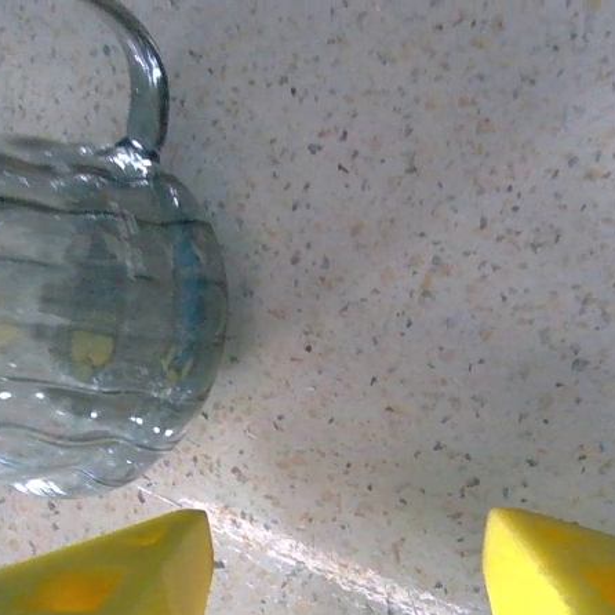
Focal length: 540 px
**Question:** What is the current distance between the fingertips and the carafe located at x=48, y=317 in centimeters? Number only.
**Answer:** 7.4

